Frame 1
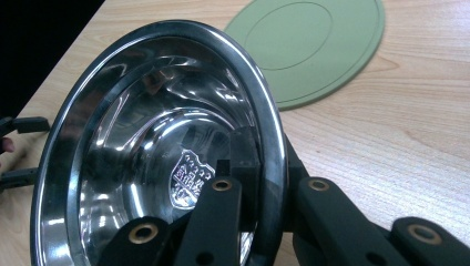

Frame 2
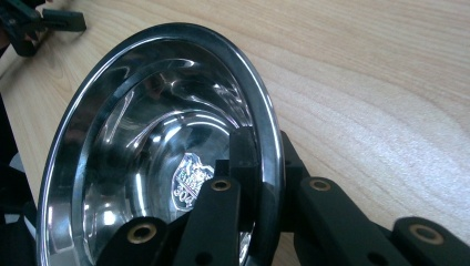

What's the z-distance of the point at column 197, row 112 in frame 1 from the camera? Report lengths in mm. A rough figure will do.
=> 147 millimeters
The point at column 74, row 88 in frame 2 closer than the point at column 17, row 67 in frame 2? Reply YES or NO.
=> YES
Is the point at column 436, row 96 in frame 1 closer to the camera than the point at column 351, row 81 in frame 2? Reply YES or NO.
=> NO
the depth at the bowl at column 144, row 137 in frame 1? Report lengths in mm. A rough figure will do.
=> 162 millimeters
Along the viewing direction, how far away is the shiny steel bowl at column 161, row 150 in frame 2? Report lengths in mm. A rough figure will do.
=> 163 millimeters
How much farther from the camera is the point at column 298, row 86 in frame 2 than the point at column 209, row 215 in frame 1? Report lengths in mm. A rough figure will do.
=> 83 millimeters
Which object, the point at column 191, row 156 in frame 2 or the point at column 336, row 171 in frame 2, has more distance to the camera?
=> the point at column 191, row 156 in frame 2
